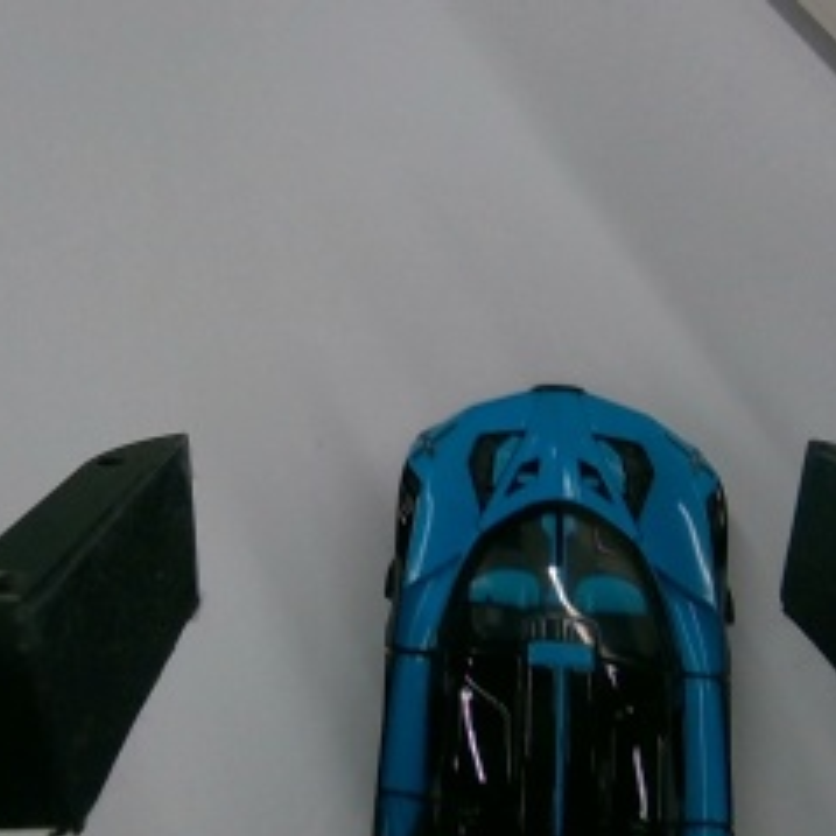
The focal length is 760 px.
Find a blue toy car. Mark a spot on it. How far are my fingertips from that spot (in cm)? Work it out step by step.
Where the fingertips would meet: at (475, 463), depth ≈ 11.2 cm
Blue toy car: at (557, 655), depth ≈ 14.0 cm
Ahead = object depth - fingertip depth = 14.0 - 11.2 = 2.8 cm
Right of the fingertips ≈ 1.8 cm
Down from the fingertips ≈ 3.7 cm
Total distance = √(ahead² + right² + down²) = √(2.8² + 1.8² + 3.7²) = 5.0 cm
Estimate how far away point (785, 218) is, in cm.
20.4
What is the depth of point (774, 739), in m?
0.155
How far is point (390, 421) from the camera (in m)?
0.191
